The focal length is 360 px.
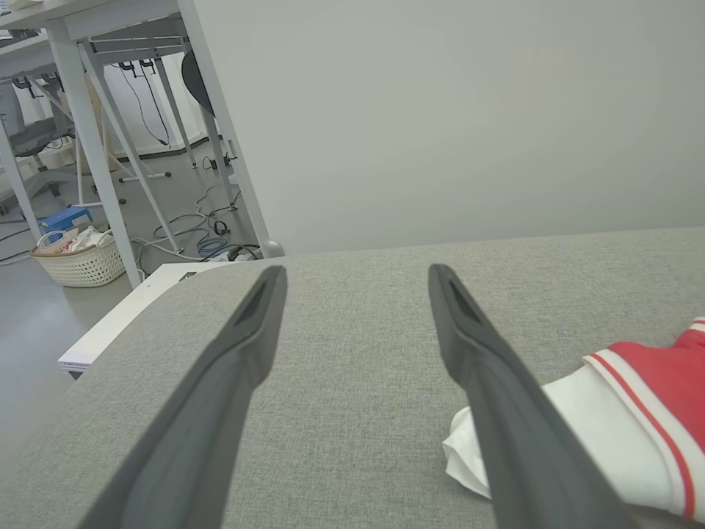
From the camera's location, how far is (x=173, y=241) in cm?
131.8

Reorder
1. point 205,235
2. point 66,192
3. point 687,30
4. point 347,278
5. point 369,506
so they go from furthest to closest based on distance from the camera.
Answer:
point 66,192, point 205,235, point 687,30, point 347,278, point 369,506

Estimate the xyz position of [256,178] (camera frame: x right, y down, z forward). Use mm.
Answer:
(-181, -164, 664)

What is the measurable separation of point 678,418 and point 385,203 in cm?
51.2

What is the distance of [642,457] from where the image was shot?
0.170m

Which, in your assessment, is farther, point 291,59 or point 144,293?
point 144,293

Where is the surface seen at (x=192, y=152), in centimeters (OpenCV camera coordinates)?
(-110.9, -78.0, 241.1)

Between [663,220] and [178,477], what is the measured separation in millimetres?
725

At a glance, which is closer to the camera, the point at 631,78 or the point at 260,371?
the point at 260,371

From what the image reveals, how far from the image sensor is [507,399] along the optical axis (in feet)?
0.213

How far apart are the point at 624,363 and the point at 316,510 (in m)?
0.193

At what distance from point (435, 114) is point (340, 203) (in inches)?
8.87

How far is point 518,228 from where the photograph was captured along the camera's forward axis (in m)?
0.613

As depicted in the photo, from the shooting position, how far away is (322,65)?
525 millimetres

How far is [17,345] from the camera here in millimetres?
1037

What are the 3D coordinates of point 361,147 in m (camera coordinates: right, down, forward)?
(0.015, -0.196, 0.589)

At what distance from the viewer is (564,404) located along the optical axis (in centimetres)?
20.5

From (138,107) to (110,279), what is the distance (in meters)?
1.686

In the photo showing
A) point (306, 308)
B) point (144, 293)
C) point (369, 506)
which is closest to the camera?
point (369, 506)

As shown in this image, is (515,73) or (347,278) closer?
(347,278)

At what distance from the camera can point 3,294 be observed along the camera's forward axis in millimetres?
1340

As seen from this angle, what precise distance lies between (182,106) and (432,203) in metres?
2.450

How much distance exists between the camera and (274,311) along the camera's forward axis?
89 millimetres
